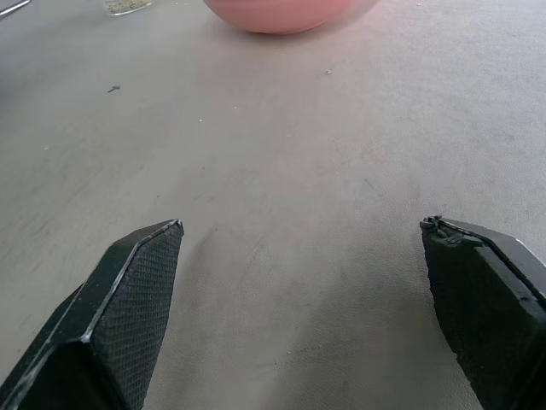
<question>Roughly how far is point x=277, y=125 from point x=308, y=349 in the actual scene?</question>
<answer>~0.101 m</answer>
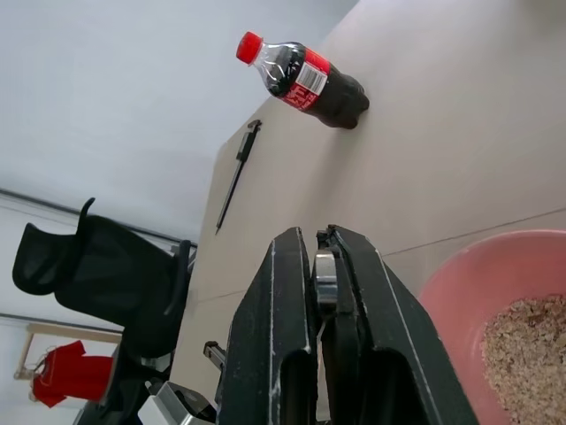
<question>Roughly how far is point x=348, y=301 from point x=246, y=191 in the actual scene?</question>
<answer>~0.583 m</answer>
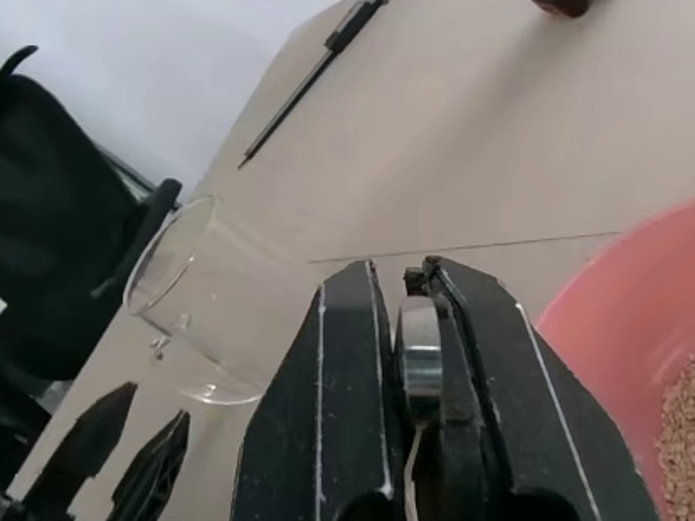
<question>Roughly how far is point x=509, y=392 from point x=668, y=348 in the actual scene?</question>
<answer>~0.171 m</answer>
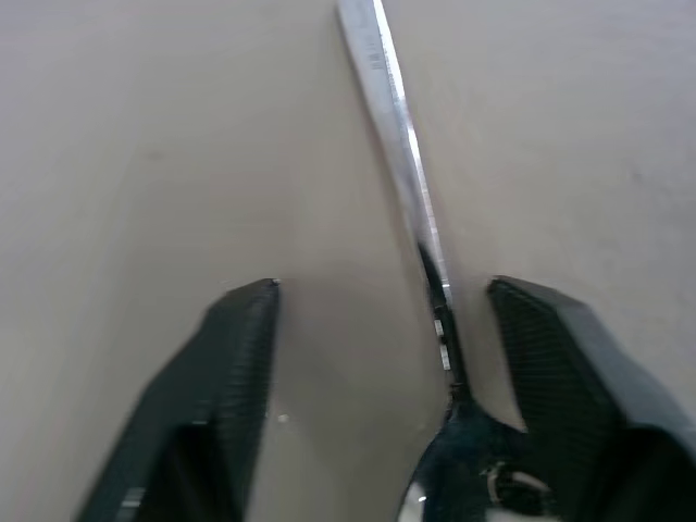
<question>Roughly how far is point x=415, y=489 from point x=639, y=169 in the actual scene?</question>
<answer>~0.092 m</answer>
